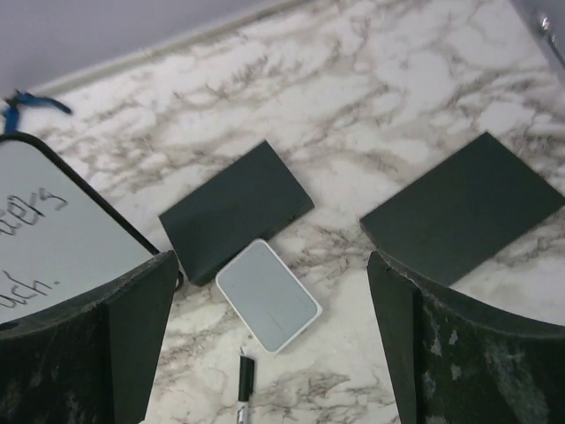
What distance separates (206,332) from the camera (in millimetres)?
373

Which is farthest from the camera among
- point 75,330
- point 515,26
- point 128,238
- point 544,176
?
point 515,26

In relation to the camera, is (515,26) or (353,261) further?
(515,26)

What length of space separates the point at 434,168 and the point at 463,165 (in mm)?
27

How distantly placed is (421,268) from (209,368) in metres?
0.236

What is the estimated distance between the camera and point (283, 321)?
335 millimetres

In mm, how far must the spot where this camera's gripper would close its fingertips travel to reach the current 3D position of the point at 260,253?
218

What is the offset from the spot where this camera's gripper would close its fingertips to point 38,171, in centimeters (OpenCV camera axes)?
(-18.0, -5.2, 10.9)

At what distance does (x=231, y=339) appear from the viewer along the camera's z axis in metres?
0.364

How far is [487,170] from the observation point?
332mm

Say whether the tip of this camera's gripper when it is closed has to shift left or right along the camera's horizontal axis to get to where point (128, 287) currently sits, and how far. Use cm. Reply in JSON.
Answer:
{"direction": "left", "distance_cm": 4.2}

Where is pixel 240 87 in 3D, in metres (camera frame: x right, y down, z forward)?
(-0.063, -0.177, 0.484)

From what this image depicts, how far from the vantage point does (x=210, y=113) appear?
481 millimetres

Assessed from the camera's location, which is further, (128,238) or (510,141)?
(510,141)

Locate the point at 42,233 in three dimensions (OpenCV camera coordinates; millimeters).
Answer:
(-208, 16, 293)

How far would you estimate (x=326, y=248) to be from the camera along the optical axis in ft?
1.221

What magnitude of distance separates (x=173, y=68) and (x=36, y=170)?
33.7 centimetres

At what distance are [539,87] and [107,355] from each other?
467 millimetres

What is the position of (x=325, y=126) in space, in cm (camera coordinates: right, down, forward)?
(4.9, -10.8, 42.6)

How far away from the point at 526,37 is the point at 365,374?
42.0cm

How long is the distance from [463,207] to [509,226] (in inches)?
1.64

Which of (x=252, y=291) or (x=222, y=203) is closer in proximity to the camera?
(x=252, y=291)

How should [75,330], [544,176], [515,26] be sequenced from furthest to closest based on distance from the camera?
[515,26], [544,176], [75,330]

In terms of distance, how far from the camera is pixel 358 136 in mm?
409

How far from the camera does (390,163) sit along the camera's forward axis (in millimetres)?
387

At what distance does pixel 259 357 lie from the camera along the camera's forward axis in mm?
350

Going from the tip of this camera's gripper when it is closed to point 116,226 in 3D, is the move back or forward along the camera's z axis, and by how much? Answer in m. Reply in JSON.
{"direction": "forward", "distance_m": 0.154}
